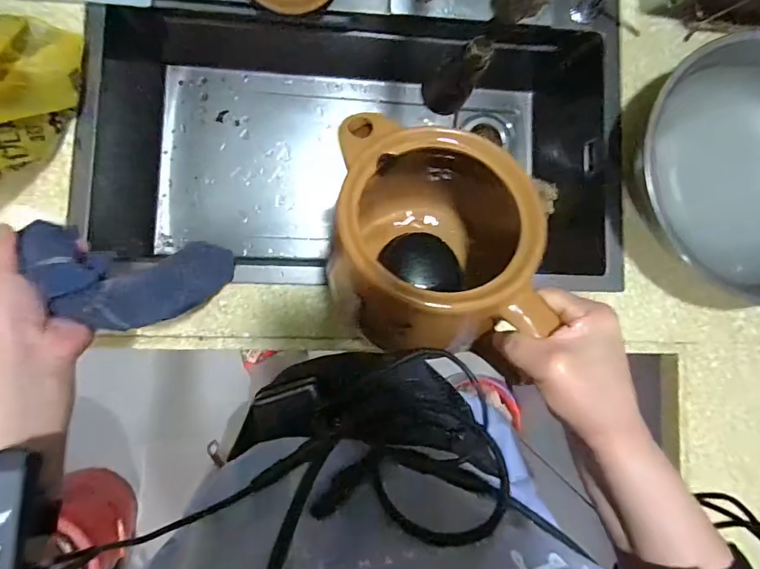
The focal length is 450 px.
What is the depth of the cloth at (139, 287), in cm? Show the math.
Endpoints: (16, 251), (231, 281)
True span ≈ 23.2 cm
Span in the image = sqrt((231 - 16)^2 + (281 - 251)^2) = 217 px
Depth = focal length * true span / span in the image = 450 * 23.2 / 217 = 48.1 cm
